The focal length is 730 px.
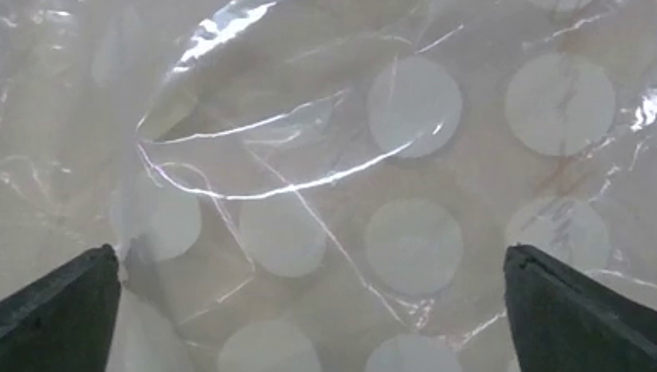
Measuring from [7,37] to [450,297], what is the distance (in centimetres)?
16.4

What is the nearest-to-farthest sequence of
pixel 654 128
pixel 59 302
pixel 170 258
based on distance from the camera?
pixel 59 302 < pixel 654 128 < pixel 170 258

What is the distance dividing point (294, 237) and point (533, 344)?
105 mm

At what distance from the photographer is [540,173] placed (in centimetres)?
21.5

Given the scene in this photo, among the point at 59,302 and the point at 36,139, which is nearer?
the point at 59,302

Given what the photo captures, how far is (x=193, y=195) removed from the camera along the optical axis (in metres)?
0.229

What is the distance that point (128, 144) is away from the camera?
0.758 ft

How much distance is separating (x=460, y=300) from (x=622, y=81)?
0.080m

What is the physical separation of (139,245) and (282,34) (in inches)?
3.18

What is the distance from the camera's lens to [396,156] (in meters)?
0.221

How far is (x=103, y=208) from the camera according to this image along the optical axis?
0.234m

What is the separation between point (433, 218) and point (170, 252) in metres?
0.083

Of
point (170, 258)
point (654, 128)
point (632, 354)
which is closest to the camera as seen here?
point (632, 354)

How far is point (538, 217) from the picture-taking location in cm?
21.6

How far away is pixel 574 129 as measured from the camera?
0.700 feet

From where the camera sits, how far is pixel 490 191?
21.8cm

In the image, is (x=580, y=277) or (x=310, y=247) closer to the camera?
(x=580, y=277)

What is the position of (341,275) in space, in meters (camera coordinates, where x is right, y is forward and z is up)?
(0.004, 0.225, -0.027)

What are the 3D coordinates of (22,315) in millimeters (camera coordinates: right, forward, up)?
(-45, 107, -19)

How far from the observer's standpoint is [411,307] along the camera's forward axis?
0.223 meters

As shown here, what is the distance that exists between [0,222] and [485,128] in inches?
6.24

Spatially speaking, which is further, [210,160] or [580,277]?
[210,160]

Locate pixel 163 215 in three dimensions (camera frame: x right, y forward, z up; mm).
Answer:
(-52, 231, -9)
